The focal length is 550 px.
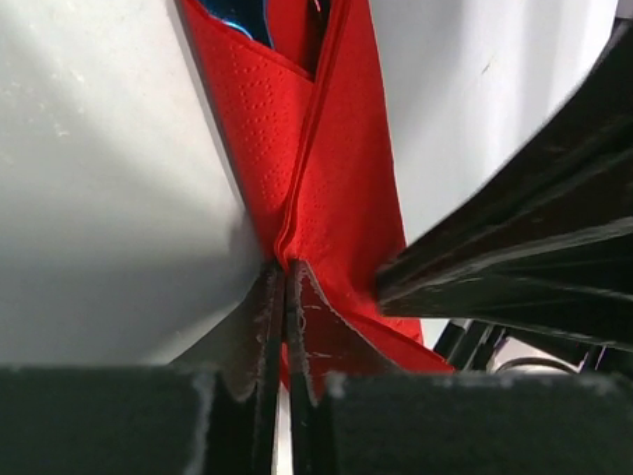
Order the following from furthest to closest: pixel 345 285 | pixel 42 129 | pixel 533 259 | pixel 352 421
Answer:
1. pixel 345 285
2. pixel 533 259
3. pixel 42 129
4. pixel 352 421

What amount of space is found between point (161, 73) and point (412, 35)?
0.102 meters

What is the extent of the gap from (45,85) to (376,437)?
0.246ft

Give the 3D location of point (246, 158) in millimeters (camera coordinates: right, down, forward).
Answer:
(-16, -18, 123)

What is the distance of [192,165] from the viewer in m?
0.114

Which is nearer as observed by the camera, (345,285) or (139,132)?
(139,132)

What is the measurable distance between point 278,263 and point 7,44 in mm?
83

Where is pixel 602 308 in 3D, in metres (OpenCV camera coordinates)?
(0.077, 0.019, 0.152)

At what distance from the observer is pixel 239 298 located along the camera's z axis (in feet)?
0.481

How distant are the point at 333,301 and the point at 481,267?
0.044 m

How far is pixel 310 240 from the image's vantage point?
0.151 metres

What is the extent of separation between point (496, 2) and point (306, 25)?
137 mm

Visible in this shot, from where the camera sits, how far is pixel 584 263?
146 mm

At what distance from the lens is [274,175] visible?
0.427 feet

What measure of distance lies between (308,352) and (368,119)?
8.5 centimetres

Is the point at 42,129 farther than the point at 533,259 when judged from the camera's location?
No

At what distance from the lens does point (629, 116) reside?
0.121 meters

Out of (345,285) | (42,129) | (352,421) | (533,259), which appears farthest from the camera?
(345,285)

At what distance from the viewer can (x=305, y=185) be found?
0.140m

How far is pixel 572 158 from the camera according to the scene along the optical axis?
12.9 centimetres

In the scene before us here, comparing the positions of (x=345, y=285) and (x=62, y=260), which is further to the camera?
(x=345, y=285)

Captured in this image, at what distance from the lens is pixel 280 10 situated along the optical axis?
0.113 meters

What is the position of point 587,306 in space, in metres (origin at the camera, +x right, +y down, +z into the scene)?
(0.074, 0.019, 0.153)
